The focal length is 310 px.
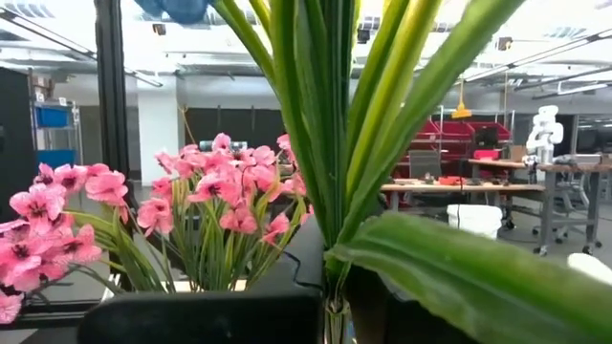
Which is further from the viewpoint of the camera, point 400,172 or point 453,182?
point 400,172

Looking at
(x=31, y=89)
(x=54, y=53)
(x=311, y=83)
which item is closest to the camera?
(x=311, y=83)

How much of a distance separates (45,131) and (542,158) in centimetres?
544.5

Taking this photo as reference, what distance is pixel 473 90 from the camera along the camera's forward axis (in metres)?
4.579

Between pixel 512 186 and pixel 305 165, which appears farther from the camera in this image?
pixel 512 186

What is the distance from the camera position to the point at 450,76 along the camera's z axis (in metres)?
0.067

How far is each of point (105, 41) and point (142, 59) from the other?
176.30 inches

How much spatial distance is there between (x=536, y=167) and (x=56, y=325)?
3.911 m

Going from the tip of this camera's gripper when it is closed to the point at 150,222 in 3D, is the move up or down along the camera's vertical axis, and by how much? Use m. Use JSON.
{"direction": "down", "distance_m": 0.030}

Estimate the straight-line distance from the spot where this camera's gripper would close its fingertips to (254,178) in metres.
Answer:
0.143

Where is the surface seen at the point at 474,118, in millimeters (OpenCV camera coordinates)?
(2497, -833, 4572)

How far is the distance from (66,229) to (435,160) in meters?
4.070

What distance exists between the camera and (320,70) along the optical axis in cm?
7.6

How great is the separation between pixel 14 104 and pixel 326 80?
3.145 meters

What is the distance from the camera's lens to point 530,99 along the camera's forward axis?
450.1 centimetres

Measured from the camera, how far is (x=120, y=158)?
0.594m

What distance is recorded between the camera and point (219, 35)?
4.376 meters

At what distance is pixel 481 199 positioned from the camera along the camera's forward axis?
3.408m

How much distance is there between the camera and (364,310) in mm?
74

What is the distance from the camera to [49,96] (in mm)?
3655

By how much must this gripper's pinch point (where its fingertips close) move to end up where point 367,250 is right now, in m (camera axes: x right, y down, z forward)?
(0.003, -0.001, -0.039)

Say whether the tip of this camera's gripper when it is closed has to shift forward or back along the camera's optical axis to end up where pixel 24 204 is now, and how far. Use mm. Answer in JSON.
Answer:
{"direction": "forward", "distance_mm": 102}

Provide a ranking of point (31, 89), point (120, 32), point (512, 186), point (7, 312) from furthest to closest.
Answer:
point (512, 186) > point (31, 89) > point (120, 32) > point (7, 312)

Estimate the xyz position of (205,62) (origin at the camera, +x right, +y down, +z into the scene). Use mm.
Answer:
(-1510, -1641, 4526)

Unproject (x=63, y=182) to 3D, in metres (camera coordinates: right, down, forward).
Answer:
(-0.209, 0.007, 0.261)

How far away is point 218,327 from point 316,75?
2.35 inches

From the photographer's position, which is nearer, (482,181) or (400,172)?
(482,181)
